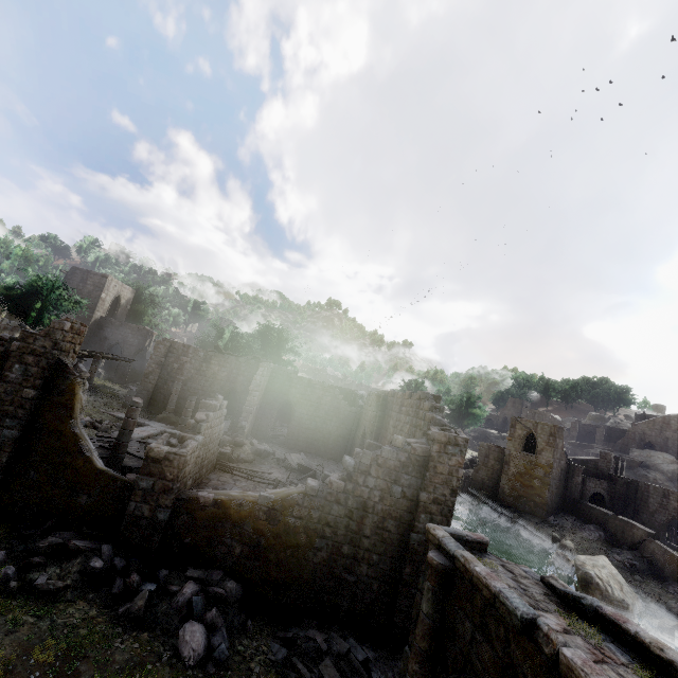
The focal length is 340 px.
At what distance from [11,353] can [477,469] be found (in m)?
53.3

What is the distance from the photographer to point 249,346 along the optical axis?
47.0 m

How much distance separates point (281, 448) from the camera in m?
29.9

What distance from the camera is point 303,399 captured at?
31938mm

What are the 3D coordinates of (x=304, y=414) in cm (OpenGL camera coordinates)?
(-323, -710, -3180)

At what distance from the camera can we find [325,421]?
31875 mm

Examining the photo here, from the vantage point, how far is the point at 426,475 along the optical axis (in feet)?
40.5

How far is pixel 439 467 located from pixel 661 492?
4626 centimetres

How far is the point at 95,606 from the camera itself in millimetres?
9289

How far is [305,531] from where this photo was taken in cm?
1208

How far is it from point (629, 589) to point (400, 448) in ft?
98.0

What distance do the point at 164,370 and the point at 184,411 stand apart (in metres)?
11.7

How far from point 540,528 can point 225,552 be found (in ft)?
132

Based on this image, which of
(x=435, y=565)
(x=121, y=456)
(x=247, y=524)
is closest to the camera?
(x=435, y=565)

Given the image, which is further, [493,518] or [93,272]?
[493,518]

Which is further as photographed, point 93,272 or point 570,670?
point 93,272

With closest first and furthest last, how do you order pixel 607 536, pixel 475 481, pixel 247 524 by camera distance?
pixel 247 524 < pixel 607 536 < pixel 475 481

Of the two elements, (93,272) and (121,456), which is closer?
(121,456)

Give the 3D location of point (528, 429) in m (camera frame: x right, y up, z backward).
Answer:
(25.00, -11.97, -44.81)

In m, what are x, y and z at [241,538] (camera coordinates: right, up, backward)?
(-3.40, -6.94, -11.77)

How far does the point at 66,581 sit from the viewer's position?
374 inches

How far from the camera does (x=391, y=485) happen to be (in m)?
12.5

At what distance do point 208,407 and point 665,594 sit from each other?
39.6m
